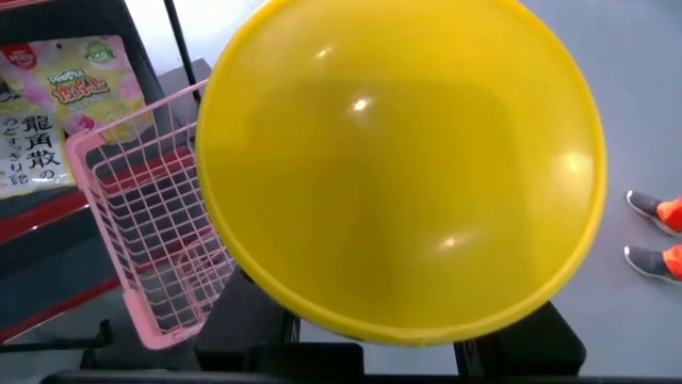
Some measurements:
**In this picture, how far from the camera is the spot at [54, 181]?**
The camera is 63.8 cm from the spot at [54, 181].

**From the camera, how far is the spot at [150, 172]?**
Somewhere near 71.8 cm.

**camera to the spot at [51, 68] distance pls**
Close to 55.0 cm.

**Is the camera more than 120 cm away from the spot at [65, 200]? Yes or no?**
No

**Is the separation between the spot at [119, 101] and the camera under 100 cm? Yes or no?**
Yes

